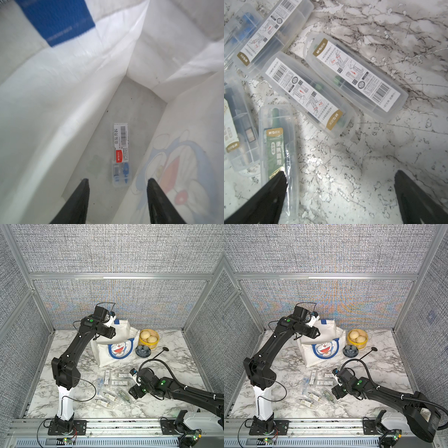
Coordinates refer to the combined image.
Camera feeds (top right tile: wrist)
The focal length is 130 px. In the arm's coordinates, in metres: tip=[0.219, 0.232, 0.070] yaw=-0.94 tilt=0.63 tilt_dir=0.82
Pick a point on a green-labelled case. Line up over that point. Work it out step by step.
Green-labelled case: at (275, 143)
Spot straight below the gripper: (347, 160)
Error right in the image ≈ -0.085 m
Error up in the image ≈ 0.020 m
Image right, in the arm's axes = (cos(yaw), sin(yaw)) = (cos(-0.94), sin(-0.94)) = (0.590, -0.808)
Image up, in the arm's axes = (-sin(yaw), cos(yaw)) = (0.808, 0.590)
Move = error right · image right + error up · image up = -0.085 · (0.590, -0.808) + 0.020 · (0.808, 0.590) = (-0.034, 0.080) m
New position = tip + move = (0.219, 0.232) + (-0.034, 0.080) = (0.185, 0.312) m
Distance to move = √((-0.034)² + 0.080²) = 0.087 m
Lined up before moving (within 0.02 m)? 0.087 ≥ 0.02, so no
